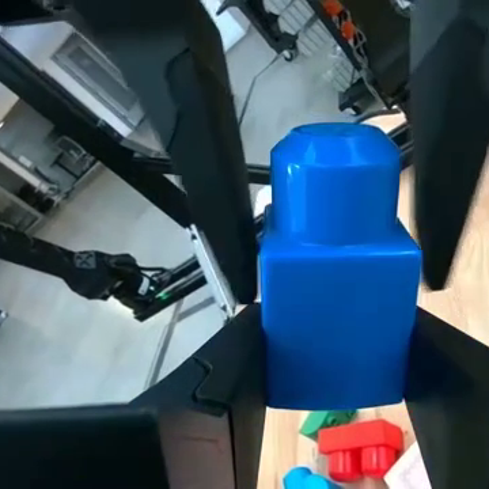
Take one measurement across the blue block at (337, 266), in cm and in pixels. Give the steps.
Physical span: about 3.1 cm
Edge pixels: (261, 266), (420, 266)
Apparent span = 420 - 261 = 159 px
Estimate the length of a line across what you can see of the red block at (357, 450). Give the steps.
Physical span: about 6.0 cm
Edge pixels: (328, 455), (402, 445)
Apparent span = sqrt((402 - 328)^2 + (455 - 445)^2) = 75 px
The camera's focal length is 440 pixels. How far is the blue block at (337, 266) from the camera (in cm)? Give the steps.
Distance = focal length * physical span / apparent span = 440 * 3.1 / 159 = 8.6 cm
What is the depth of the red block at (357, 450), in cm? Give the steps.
Distance = focal length * physical span / apparent span = 440 * 6.0 / 75 = 35.2 cm
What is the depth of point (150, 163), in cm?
59.8
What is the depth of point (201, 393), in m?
0.06
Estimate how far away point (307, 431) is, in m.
0.38
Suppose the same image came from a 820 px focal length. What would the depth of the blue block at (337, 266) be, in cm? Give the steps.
Distance = focal length * physical span / apparent span = 820 * 3.1 / 159 = 16.0 cm
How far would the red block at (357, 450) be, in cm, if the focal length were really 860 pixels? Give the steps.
Distance = focal length * physical span / apparent span = 860 * 6.0 / 75 = 68.8 cm
